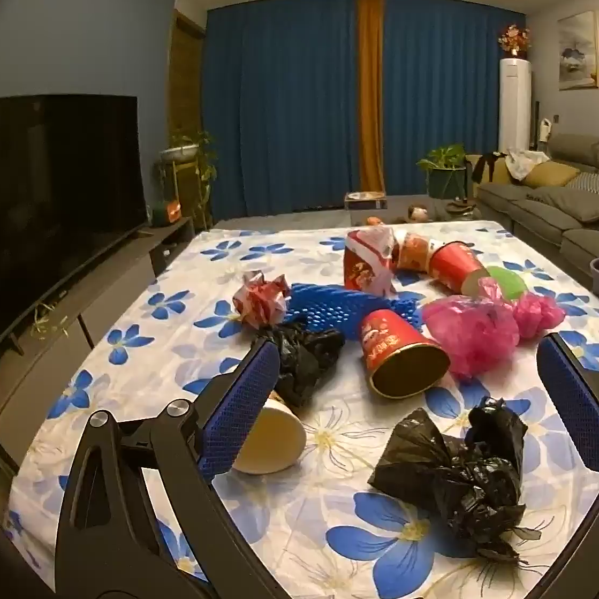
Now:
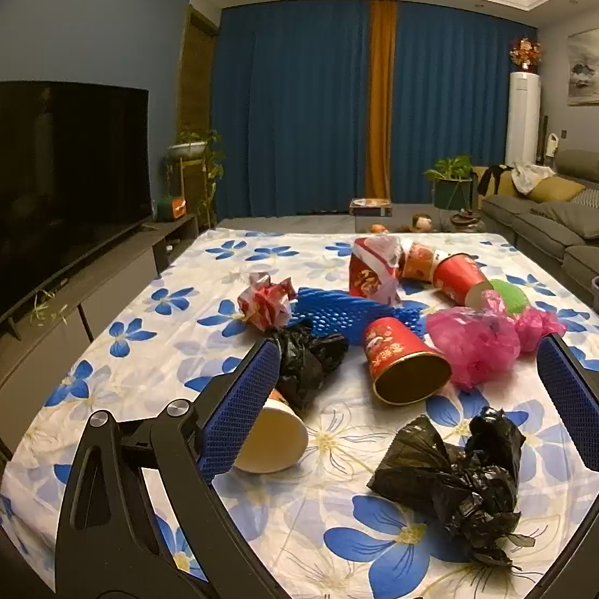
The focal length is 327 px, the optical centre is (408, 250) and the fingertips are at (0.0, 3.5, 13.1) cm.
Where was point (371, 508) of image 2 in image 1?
[373, 505]
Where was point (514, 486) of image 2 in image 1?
[517, 478]
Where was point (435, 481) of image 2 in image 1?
[435, 476]
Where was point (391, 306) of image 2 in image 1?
[386, 298]
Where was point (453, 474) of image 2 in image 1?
[453, 468]
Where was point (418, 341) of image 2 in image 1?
[415, 332]
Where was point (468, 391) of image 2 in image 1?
[468, 381]
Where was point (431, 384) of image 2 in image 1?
[429, 375]
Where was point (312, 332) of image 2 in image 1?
[307, 328]
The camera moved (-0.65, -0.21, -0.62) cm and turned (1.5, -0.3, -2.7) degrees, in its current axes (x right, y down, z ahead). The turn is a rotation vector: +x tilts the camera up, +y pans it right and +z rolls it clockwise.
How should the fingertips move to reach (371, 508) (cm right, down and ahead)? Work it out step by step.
In image 1: (373, 505)
Lens distortion: too large to triangulate
Depth ≈ 18.6 cm
Right of the camera ≈ -2.7 cm
Down from the camera ≈ 19.3 cm
From the fingertips = (right, down, depth) - fingertips = (-2.7, 19.3, 18.6) - (0.0, 3.5, 13.1) = (-2.7, 15.8, 5.5) cm
Between the fingers? no
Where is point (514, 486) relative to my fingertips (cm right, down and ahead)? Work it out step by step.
In image 1: (517, 478)
Lens distortion: too large to triangulate
Depth ≈ 17.4 cm
Right of the camera ≈ 7.4 cm
Down from the camera ≈ 16.4 cm
From the fingertips = (right, down, depth) - fingertips = (7.4, 16.4, 17.4) - (0.0, 3.5, 13.1) = (7.4, 12.9, 4.3) cm
Between the fingers? no
